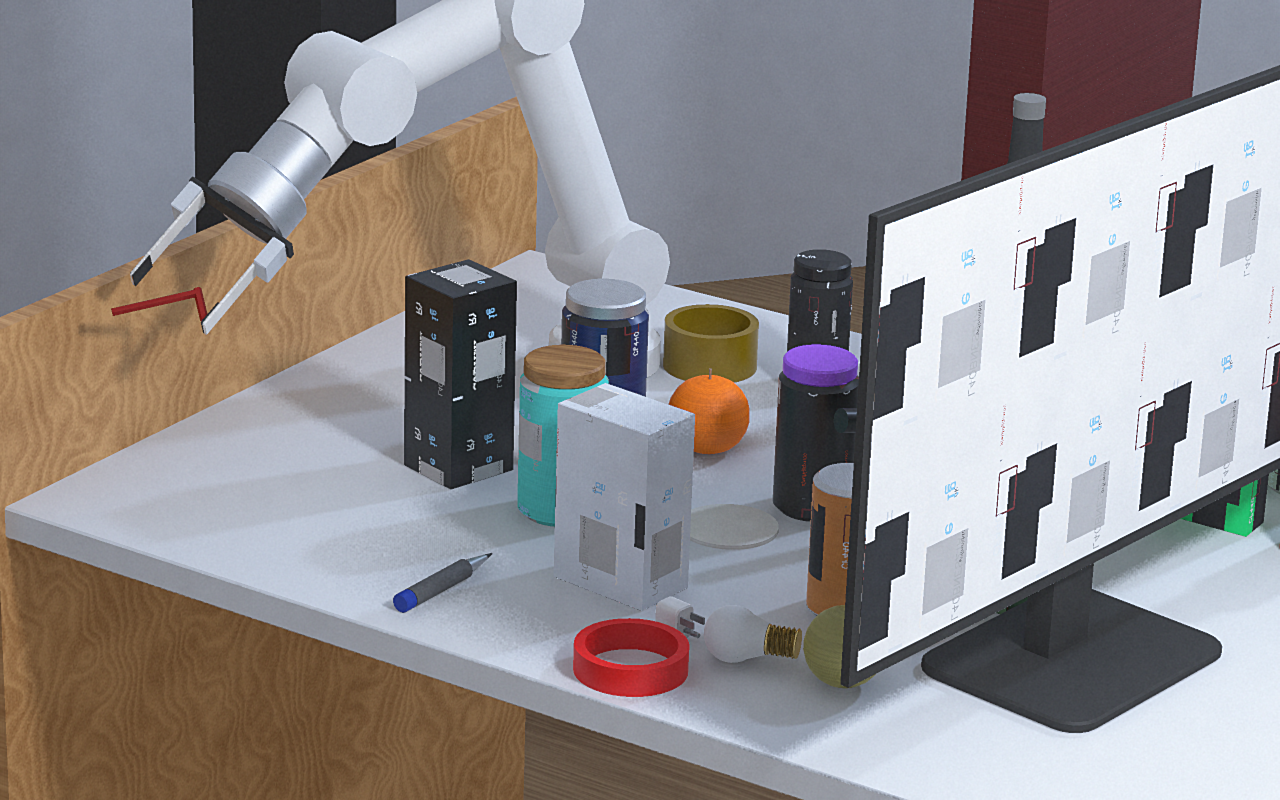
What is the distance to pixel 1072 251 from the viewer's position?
270.1 cm

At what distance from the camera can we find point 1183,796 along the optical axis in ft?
8.80

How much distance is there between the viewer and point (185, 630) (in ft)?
11.07

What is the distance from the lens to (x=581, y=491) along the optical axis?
2.95 meters

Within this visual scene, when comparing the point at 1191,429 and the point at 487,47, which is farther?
the point at 487,47

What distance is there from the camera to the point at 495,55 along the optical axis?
5.94 m

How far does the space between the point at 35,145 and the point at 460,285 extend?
8.985ft

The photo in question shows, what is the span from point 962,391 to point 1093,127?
1.76 m

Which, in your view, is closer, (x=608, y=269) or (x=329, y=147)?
(x=329, y=147)

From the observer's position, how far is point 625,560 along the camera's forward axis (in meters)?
2.94

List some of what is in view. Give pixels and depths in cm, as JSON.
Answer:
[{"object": "jar", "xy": [820, 299], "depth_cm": 335.1}, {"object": "coaster", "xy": [732, 526], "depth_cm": 310.2}]

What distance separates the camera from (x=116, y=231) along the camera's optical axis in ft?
19.09

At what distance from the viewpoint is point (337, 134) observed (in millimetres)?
3143

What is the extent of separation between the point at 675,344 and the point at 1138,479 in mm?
670

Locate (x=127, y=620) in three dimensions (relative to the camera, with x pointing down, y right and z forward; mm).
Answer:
(207, -481, 3292)

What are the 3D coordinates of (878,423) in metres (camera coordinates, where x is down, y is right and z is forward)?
(0.017, 0.175, 2.570)

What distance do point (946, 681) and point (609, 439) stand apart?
0.34 metres

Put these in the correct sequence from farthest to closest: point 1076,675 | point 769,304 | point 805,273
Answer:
point 769,304 → point 805,273 → point 1076,675
